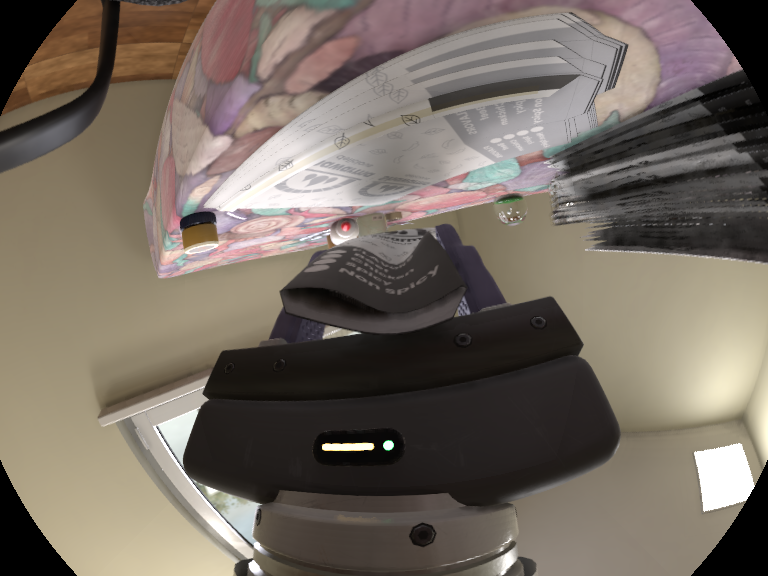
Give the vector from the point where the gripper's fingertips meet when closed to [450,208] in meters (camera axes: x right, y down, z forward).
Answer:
(0.144, -0.150, 0.367)

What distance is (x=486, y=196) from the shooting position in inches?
16.36

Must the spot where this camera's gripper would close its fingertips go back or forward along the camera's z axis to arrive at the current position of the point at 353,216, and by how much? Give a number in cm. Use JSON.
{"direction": "forward", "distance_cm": 24.4}

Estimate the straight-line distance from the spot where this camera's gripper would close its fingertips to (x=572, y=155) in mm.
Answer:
192

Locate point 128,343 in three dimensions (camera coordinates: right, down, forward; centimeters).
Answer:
(-69.5, 15.1, 42.6)

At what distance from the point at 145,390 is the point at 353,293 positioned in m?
0.81

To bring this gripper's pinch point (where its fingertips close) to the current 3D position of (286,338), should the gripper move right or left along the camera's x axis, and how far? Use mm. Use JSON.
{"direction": "left", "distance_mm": 38}

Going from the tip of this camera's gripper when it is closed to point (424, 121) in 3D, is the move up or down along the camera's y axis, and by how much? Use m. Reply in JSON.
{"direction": "up", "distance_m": 0.065}

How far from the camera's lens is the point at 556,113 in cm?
9.9

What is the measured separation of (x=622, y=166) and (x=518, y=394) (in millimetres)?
177

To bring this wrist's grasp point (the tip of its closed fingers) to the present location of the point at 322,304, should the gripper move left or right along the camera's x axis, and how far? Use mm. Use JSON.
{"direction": "left", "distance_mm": 18}

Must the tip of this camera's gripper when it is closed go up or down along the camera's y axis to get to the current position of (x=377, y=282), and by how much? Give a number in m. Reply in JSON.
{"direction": "down", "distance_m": 0.020}

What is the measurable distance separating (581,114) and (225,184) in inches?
9.00

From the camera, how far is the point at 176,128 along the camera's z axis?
5.29 inches

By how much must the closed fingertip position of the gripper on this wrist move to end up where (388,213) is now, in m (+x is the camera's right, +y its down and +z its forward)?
(0.008, -0.110, 0.284)

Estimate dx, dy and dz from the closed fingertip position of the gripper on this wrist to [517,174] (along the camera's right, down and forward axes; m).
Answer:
(0.166, -0.119, 0.112)

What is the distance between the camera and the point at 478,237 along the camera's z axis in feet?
5.96

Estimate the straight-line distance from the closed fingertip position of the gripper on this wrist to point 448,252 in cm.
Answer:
4.8

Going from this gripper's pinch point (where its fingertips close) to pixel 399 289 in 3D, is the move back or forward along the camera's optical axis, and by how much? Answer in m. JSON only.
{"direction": "back", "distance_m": 0.058}

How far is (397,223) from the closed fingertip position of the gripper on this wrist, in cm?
46.1
